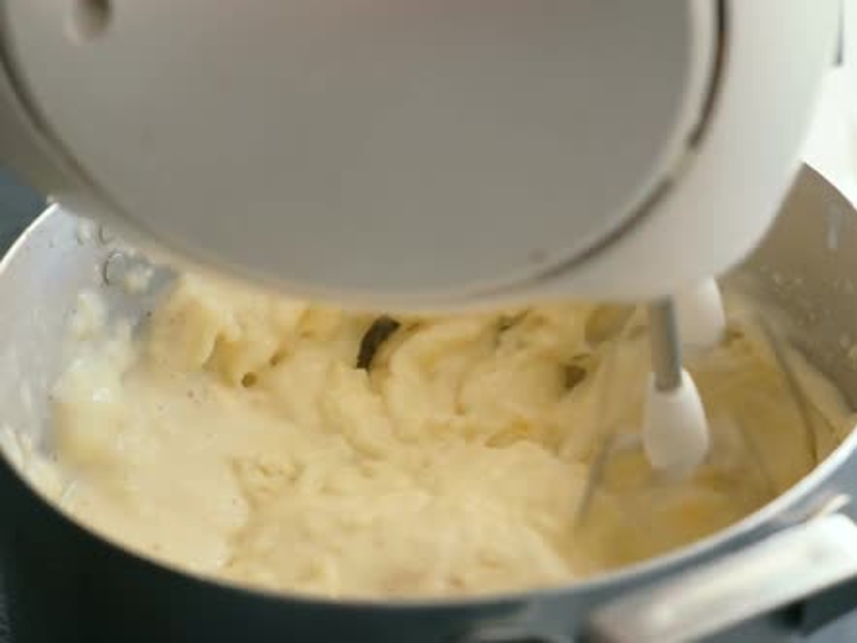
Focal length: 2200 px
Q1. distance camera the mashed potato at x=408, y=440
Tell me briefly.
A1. Its depth is about 56.3 cm.

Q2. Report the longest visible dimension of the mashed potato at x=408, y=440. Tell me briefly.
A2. About 19.6 cm.

